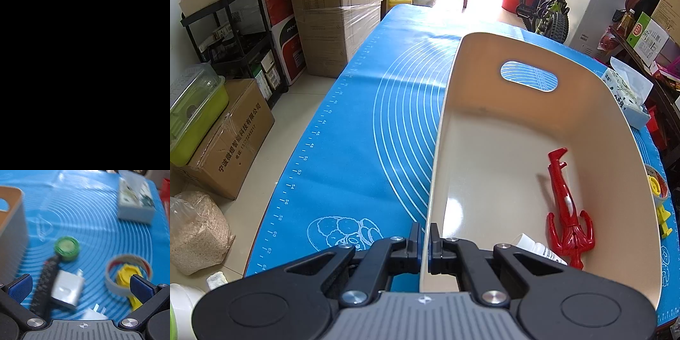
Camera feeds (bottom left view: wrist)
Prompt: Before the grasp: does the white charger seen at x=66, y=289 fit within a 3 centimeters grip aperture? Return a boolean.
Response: False

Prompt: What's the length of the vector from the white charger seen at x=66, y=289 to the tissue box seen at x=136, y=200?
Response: ~25.8 centimeters

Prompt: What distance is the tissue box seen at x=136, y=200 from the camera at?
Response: ~36.0 centimeters

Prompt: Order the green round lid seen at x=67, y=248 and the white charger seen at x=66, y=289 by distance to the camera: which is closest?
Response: The white charger

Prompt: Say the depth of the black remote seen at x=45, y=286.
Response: ~22.7 centimeters

